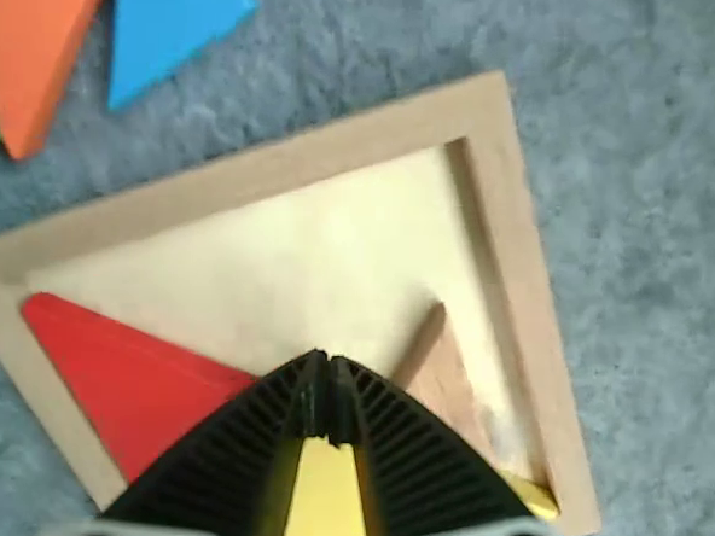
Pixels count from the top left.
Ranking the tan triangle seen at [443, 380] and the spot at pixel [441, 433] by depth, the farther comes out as the tan triangle seen at [443, 380].
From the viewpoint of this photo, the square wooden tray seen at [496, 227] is 0.113 meters away.
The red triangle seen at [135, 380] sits 0.124 meters from the camera.
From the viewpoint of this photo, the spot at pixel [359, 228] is 0.118 meters away.
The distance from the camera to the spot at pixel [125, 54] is 0.098 meters.
